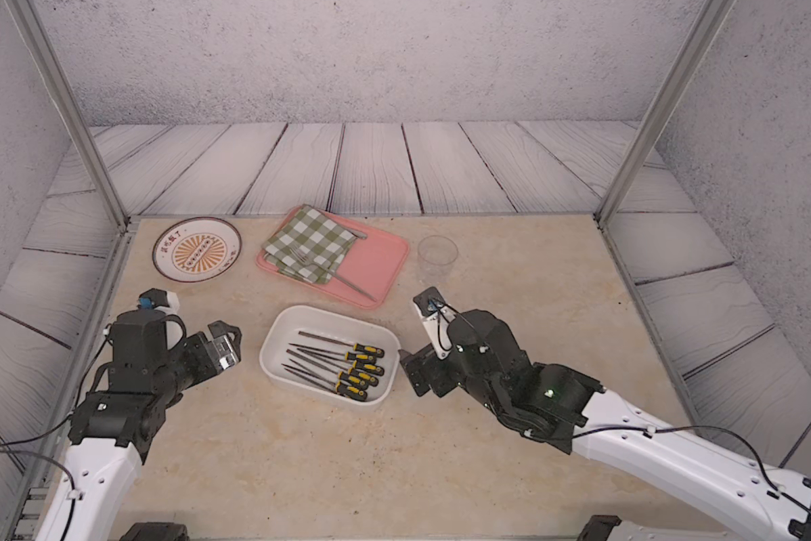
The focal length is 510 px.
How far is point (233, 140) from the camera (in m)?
1.11
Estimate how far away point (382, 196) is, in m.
1.23
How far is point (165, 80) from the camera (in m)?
1.01
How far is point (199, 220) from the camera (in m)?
1.21
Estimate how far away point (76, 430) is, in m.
0.53
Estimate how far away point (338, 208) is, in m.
1.26
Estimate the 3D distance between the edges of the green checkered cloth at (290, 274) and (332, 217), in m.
0.17
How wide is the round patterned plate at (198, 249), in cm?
20.2
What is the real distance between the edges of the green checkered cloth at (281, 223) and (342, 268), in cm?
18.6
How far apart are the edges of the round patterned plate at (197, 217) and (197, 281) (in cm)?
16.7
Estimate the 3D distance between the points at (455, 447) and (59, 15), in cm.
102.3
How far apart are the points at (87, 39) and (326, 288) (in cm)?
65.7
